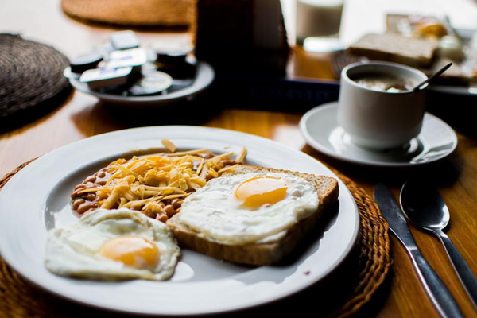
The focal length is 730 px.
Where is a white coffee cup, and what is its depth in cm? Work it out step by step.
Position in the image: (380, 107)
Edges: (341, 81), (419, 132)
Size in pixels = √((419 - 341)² + (132 - 81)²) = 93 px
Real size ≈ 8.6 cm
Distance from the camera = focal length · real size / size in pixels = 730 · 8.6 / 93 = 67.5 cm
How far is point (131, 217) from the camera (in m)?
0.536
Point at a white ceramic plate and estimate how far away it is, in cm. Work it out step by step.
Position in the image: (350, 153)
Edges: (301, 132), (454, 149)
Size in pixels = √((454 - 301)² + (149 - 132)²) = 154 px
Real size ≈ 14.9 cm
Distance from the camera = focal length · real size / size in pixels = 730 · 14.9 / 154 = 70.6 cm
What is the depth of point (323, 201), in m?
0.556
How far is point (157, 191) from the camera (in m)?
0.587
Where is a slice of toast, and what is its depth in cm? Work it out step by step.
Position in the image: (267, 247)
Edges: (183, 247), (337, 199)
Size in pixels = √((337 - 183)² + (247 - 199)²) = 161 px
Real size ≈ 11.7 cm
Distance from the camera = focal length · real size / size in pixels = 730 · 11.7 / 161 = 53.0 cm
